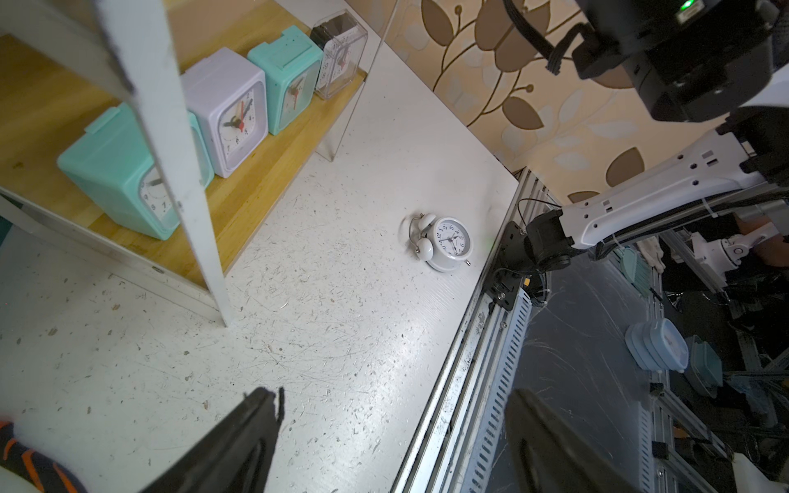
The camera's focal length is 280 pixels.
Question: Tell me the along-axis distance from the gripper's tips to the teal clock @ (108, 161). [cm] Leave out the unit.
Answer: 7.7

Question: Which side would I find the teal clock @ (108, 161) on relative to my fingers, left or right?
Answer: left

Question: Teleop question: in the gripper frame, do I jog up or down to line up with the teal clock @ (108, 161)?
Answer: up

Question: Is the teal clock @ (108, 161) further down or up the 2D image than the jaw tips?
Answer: up

